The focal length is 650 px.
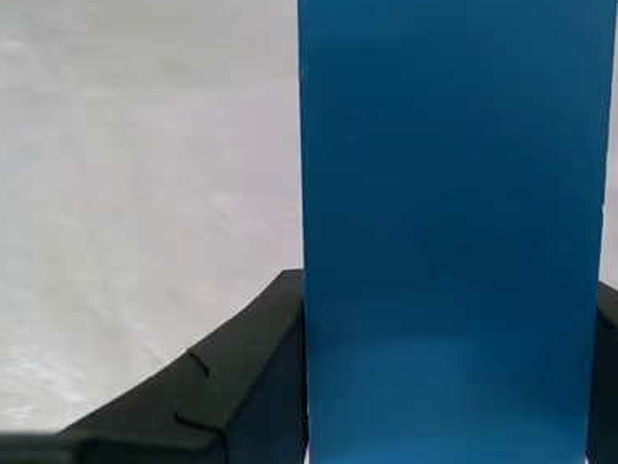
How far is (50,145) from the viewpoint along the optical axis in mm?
242

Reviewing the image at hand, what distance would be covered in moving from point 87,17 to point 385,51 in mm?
187

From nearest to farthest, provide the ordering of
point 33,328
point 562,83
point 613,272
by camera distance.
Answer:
point 562,83 → point 613,272 → point 33,328

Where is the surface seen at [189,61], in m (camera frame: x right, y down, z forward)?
(-0.042, -0.061, 0.232)

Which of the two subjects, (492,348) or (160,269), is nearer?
(492,348)

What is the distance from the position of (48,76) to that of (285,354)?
0.195 meters

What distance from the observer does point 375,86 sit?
0.253 ft

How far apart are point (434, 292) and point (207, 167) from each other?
166mm

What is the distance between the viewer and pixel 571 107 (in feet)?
0.251

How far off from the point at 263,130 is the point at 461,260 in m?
0.161

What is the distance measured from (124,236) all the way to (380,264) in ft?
0.587

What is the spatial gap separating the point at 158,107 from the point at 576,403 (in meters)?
0.188

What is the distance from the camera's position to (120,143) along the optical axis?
0.786 feet

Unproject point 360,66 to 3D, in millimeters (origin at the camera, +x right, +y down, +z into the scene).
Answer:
(6, -20, 77)

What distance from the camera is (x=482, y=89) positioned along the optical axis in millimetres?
76

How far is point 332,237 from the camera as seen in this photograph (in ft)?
0.273

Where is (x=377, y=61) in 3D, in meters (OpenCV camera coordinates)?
(0.008, -0.020, 0.076)

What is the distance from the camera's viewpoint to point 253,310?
89 millimetres

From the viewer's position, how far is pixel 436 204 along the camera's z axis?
8.1 centimetres

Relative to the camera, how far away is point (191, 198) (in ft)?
0.791

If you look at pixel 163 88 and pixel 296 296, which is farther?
pixel 163 88

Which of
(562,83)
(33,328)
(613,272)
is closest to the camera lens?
(562,83)

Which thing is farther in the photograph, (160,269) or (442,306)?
(160,269)
